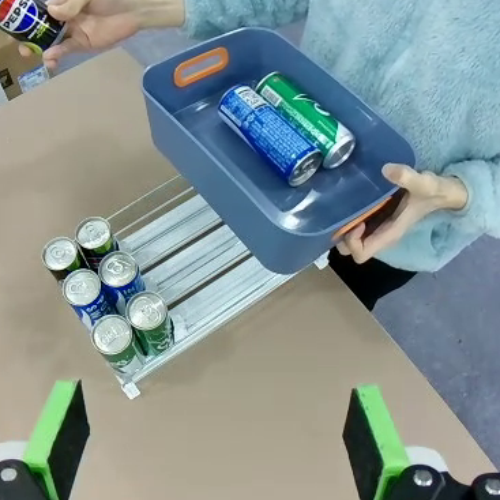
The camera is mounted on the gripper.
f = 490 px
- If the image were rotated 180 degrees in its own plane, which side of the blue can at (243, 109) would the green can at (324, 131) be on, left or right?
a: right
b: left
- b
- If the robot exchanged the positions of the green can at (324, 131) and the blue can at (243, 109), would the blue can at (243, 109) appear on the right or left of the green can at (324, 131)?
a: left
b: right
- b
